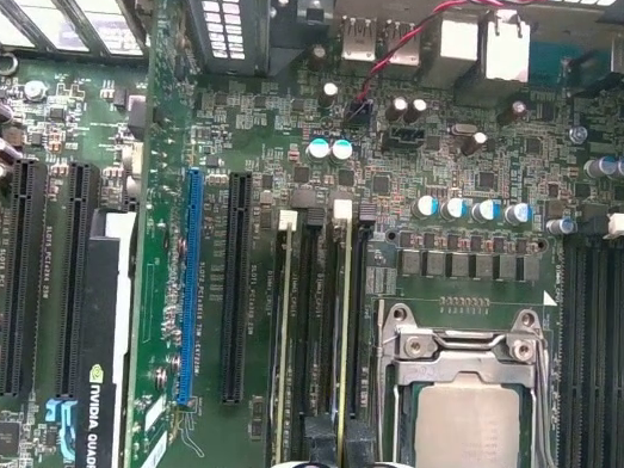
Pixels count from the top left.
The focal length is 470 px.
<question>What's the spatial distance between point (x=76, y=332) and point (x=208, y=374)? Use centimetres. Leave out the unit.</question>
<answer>5.3</answer>
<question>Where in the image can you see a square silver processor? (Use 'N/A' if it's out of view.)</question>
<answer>(x=471, y=435)</answer>
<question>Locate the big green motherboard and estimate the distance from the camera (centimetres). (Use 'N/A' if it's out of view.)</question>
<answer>(x=248, y=109), 19.8 cm</answer>
